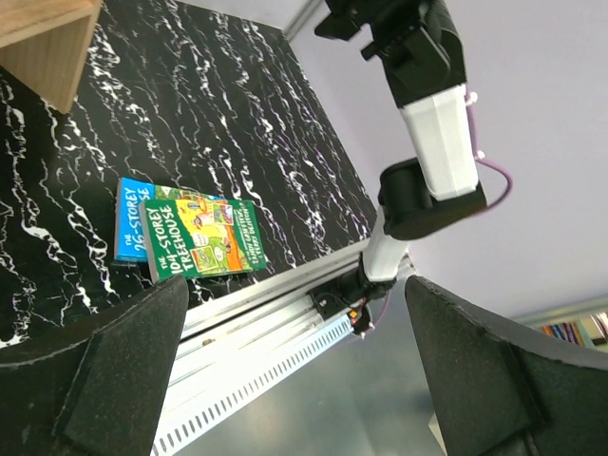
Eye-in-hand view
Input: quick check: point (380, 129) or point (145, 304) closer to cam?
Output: Point (145, 304)
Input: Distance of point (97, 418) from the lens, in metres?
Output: Roughly 0.080 m
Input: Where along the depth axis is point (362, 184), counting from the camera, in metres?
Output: Roughly 1.059 m
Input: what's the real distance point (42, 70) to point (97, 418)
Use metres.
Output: Roughly 0.636 m
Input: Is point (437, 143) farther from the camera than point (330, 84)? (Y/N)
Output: N
